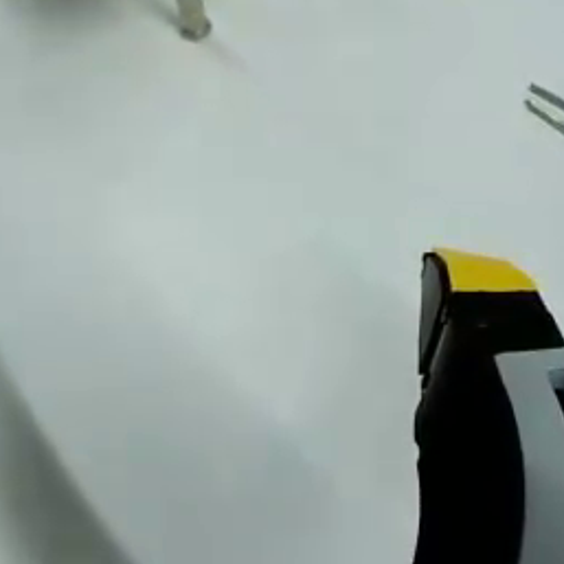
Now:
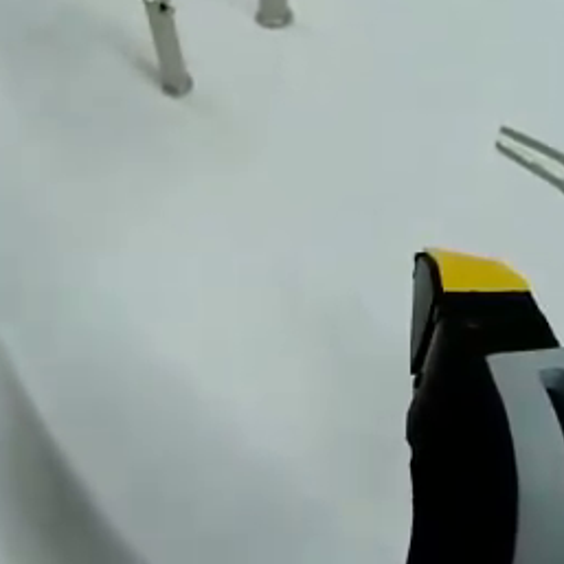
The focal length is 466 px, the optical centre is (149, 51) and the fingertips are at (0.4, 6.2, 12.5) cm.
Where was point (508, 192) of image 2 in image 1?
[535, 154]
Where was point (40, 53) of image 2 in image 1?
out of view
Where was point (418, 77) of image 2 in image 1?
[443, 31]
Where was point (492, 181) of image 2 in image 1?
[519, 142]
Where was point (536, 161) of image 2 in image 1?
out of view
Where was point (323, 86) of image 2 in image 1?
[347, 34]
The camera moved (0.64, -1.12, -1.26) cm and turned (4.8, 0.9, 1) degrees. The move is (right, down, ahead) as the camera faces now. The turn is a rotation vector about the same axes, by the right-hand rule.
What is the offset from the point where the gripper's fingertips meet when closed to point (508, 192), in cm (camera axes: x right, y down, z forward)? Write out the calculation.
In image 1: (535, 154)
Lens distortion: too large to triangulate
Depth ≈ 16.0 cm
Right of the camera ≈ 16.5 cm
Down from the camera ≈ 6.5 cm
Offset = (right, down, depth) - fingertips = (16.5, 6.5, 16.0) - (0.4, 6.2, 12.5) = (16.1, 0.3, 3.5) cm
Would the fingertips close on that exact spot? no
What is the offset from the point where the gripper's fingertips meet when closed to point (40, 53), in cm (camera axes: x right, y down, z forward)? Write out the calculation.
In image 1: out of view, so can't triangulate
Depth ≈ 34.3 cm
Right of the camera ≈ -8.2 cm
Down from the camera ≈ 0.1 cm
Offset = (right, down, depth) - fingertips = (-8.2, 0.1, 34.3) - (0.4, 6.2, 12.5) = (-8.6, -6.1, 21.8) cm
Would the fingertips close on that exact spot? no
